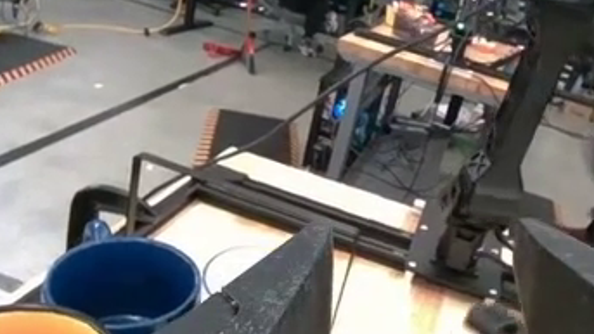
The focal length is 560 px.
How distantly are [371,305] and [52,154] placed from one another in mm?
2411

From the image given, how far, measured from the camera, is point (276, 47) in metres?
5.287

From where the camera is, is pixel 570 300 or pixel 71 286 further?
pixel 71 286

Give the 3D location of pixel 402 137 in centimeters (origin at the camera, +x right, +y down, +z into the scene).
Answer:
(60.9, -16.8, 314.8)

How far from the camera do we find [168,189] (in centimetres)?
79.4

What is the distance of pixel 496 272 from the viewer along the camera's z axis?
0.740 meters

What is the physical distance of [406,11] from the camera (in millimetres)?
2348

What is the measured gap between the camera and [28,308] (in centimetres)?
37.8

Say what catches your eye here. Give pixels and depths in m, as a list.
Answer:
- blue mug (125, 286): 0.484 m

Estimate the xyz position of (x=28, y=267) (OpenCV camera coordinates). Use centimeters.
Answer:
(-87.6, 33.0, 199.5)

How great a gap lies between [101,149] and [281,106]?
4.629 feet

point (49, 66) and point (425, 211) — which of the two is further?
point (49, 66)

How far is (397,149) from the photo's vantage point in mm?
2974

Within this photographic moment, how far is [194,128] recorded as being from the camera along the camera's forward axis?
10.905ft

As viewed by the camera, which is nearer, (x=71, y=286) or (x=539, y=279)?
(x=539, y=279)

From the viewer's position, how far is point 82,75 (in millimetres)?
3716

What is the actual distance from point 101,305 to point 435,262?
1.429 ft

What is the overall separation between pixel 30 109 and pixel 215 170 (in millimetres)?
2596
